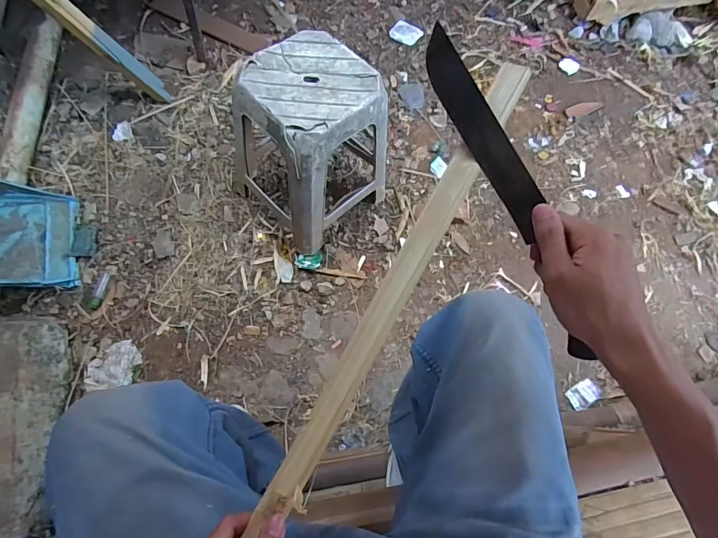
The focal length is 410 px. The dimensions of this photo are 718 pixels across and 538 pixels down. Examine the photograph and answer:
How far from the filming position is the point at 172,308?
3.872ft

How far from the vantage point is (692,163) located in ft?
4.90

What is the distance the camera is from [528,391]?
1.429 feet

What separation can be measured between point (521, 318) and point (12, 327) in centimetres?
121.2

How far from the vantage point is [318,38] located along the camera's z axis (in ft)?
3.39

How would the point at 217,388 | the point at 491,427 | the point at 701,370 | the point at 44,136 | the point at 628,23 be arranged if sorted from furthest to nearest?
the point at 628,23 > the point at 44,136 > the point at 701,370 > the point at 217,388 > the point at 491,427

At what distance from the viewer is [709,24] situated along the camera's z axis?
5.837ft

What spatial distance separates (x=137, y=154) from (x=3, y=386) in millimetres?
781

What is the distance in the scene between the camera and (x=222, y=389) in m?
1.10

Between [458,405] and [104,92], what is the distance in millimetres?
1613

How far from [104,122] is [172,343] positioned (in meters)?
0.84

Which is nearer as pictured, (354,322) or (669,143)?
(354,322)

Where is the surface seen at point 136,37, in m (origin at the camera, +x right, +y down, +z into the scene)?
(-0.826, -0.860, 1.543)

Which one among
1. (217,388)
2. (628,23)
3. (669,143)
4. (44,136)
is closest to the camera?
(217,388)

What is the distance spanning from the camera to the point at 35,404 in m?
1.00

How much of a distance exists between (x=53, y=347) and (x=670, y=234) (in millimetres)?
1903

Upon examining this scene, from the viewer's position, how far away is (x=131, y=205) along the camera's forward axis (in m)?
1.31

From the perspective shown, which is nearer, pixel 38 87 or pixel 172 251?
pixel 172 251

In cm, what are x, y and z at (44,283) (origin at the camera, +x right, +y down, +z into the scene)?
(-88.3, 4.0, 116.6)

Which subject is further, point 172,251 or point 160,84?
point 160,84

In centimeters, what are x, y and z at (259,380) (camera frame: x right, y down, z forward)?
(-26.8, 30.1, 112.1)

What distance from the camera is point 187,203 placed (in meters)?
1.30

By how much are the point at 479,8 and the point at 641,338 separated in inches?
73.61
